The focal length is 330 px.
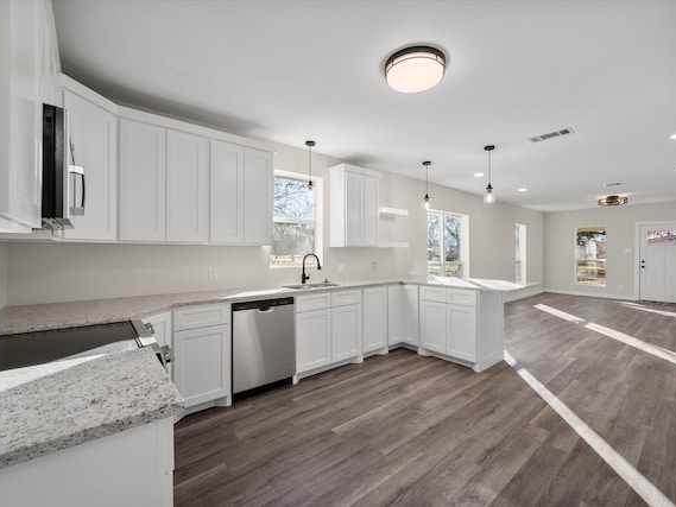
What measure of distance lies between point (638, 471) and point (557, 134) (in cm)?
302

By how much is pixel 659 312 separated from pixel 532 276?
2.82m

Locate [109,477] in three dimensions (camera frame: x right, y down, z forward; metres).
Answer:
(-0.53, 0.52, 0.78)

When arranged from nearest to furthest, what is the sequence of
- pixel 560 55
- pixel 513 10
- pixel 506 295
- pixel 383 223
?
pixel 513 10
pixel 560 55
pixel 383 223
pixel 506 295

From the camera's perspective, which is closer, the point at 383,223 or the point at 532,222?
the point at 383,223

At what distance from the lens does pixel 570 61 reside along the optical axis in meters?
2.07

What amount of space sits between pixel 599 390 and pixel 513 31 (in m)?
3.11

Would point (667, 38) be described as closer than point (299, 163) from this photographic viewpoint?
Yes

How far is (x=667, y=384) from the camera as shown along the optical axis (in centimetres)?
301

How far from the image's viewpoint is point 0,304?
7.30 ft

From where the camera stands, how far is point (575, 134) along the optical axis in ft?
11.0

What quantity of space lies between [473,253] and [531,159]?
2.73 meters

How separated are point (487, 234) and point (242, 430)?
6.40 m

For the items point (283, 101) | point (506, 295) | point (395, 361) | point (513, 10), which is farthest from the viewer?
point (506, 295)

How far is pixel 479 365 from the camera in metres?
3.41

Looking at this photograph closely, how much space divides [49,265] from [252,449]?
6.56ft

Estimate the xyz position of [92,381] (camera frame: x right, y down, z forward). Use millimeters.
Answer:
(-736, 385, 1007)

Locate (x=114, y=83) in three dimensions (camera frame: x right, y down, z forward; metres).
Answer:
(-1.67, -1.28, 2.52)

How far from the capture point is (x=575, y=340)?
176 inches

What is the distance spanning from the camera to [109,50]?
2117 millimetres

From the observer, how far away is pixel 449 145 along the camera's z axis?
376 centimetres

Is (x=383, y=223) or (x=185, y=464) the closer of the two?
(x=185, y=464)

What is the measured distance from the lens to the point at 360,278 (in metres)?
4.55
